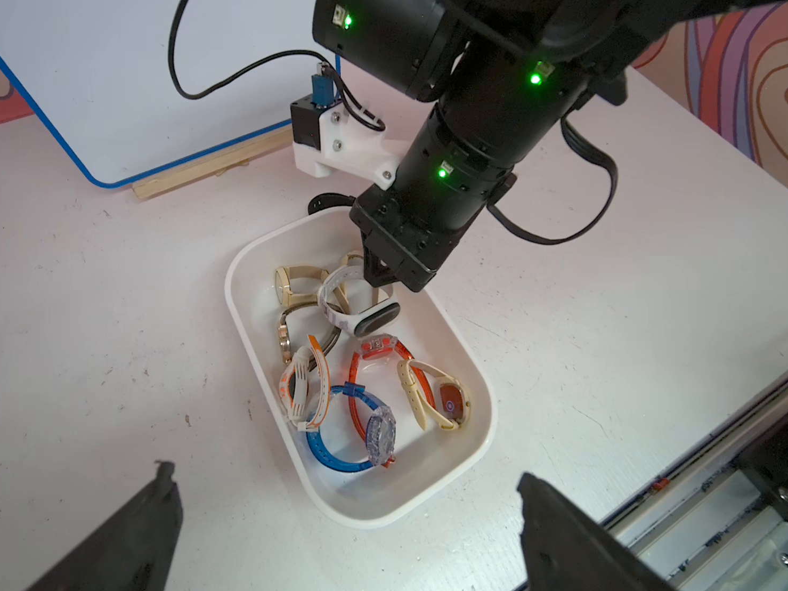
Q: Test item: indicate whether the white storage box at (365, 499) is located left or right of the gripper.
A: right
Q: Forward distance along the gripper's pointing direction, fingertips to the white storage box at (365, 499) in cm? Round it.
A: 13
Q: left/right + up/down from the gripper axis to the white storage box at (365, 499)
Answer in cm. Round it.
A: right: 2, then down: 18
